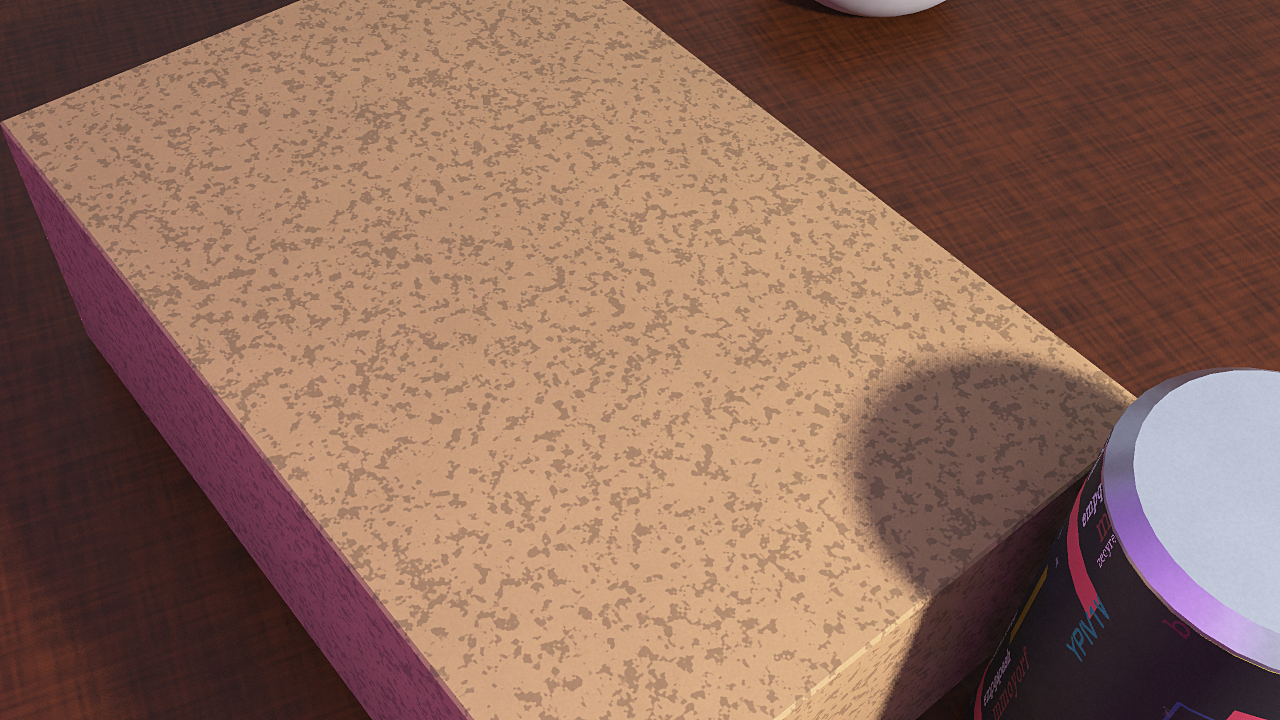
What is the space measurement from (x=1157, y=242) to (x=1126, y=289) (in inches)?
1.05

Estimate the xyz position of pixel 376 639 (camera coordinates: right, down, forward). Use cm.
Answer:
(-5.4, 5.7, 27.6)

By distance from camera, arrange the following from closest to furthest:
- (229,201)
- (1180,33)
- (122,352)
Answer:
(229,201) < (122,352) < (1180,33)

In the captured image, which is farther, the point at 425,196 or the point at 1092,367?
the point at 425,196

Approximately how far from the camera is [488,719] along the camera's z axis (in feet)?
0.800

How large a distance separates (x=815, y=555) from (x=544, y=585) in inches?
2.13

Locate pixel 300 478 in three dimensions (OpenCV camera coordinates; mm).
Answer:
(-69, 24, 275)

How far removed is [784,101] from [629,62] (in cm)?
13.5

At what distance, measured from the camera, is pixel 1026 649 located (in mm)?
279

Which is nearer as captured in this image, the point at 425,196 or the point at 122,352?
the point at 425,196

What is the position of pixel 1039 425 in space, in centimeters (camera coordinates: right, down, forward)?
(8.6, 1.4, 29.2)

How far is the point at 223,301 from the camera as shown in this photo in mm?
304

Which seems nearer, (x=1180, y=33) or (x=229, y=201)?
(x=229, y=201)

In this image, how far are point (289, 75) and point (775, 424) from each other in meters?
0.164

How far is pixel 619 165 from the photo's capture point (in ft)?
1.111

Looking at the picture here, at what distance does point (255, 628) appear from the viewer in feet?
1.133

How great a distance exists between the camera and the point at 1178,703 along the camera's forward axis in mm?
238

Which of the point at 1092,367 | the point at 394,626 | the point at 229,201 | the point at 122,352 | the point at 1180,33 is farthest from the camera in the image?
the point at 1180,33

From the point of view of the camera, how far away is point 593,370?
0.296 meters

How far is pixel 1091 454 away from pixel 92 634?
24.6 cm

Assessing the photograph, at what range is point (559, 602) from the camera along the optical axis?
260 millimetres

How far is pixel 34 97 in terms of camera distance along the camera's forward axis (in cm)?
47.0

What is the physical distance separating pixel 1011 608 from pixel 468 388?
14.2 cm
